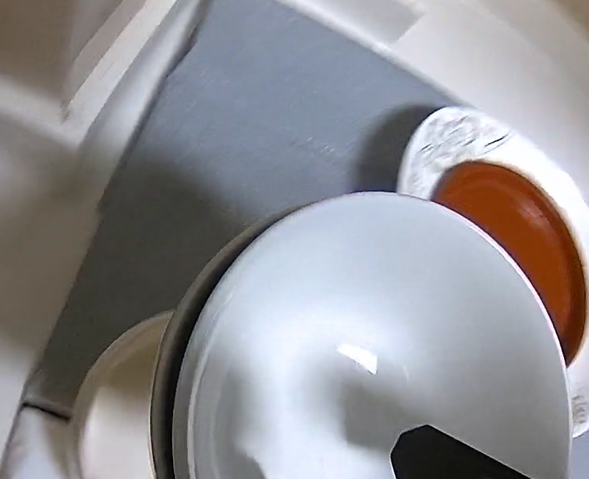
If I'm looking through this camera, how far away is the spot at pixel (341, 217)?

15.0 cm.

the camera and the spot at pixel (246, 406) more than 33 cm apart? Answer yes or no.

No.

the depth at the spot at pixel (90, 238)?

29.2 cm.

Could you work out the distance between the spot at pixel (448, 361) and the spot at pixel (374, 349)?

2.3 cm.

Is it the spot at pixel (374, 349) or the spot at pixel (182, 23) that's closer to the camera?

The spot at pixel (374, 349).

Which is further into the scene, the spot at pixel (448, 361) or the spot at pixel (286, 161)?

The spot at pixel (286, 161).

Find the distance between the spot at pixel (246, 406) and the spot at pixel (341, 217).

5.4 cm.

